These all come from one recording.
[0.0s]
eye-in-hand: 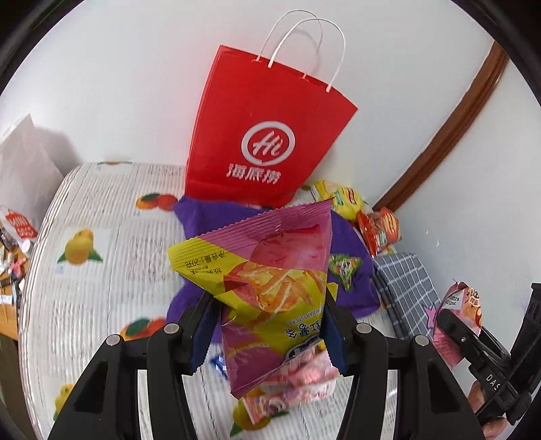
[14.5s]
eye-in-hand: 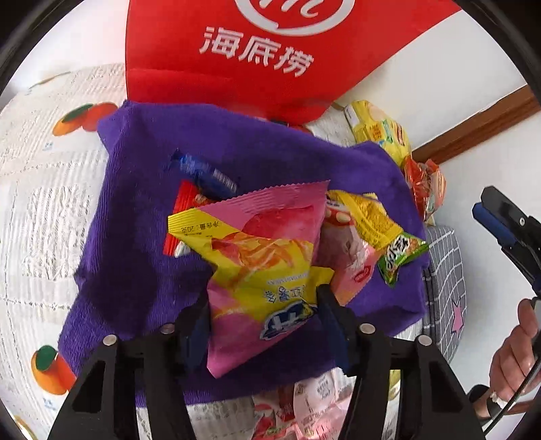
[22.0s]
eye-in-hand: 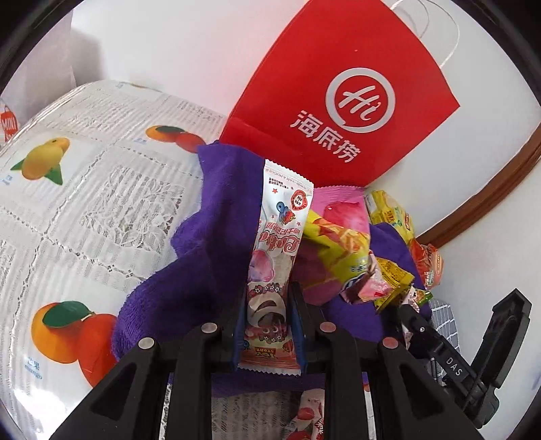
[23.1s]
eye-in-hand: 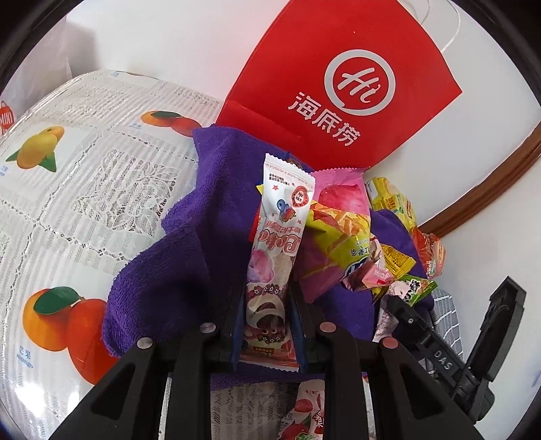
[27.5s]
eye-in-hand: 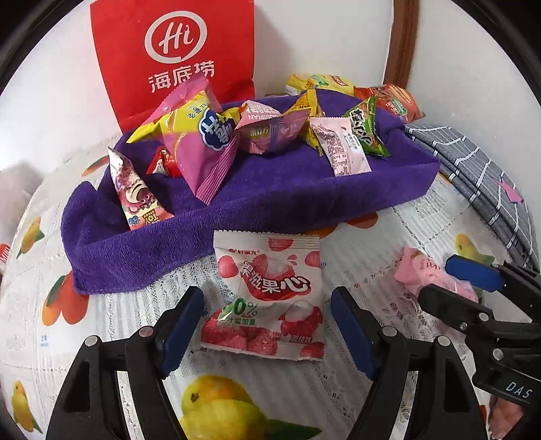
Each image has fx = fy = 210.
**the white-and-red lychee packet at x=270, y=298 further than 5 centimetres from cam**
Yes

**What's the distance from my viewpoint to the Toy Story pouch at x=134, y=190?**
13.9 centimetres

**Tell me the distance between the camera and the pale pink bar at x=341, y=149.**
17.3 centimetres

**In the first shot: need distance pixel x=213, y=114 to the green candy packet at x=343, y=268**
33.5 centimetres

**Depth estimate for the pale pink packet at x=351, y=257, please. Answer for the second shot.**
12.7 centimetres

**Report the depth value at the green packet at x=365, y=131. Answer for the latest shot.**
19.0 centimetres

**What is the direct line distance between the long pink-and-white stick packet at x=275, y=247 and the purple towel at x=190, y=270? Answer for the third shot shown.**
4.6 centimetres

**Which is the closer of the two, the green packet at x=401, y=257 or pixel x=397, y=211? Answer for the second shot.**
The green packet at x=401, y=257

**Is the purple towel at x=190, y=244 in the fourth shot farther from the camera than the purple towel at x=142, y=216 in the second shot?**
No

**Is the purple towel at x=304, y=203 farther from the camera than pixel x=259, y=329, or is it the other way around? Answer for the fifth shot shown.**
The purple towel at x=304, y=203

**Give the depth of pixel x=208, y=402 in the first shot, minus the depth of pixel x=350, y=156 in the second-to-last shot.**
-6.8 centimetres

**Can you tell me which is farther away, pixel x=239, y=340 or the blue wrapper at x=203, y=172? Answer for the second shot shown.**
The blue wrapper at x=203, y=172

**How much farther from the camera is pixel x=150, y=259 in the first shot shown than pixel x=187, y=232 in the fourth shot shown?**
18.3 centimetres

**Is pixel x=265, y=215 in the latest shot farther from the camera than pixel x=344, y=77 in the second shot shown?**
No

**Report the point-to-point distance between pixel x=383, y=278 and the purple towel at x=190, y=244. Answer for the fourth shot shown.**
15.8 centimetres

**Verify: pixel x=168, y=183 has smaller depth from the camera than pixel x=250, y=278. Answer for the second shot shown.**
No

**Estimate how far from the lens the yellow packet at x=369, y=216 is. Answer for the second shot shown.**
17.5 centimetres

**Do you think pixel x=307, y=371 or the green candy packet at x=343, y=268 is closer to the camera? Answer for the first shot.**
Pixel x=307, y=371

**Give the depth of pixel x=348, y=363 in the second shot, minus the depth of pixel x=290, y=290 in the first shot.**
-3.1 centimetres

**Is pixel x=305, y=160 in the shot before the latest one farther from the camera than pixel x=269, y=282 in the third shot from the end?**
Yes

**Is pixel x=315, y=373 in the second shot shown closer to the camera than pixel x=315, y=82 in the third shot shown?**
Yes

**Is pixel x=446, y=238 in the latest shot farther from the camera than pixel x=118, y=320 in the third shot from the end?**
Yes

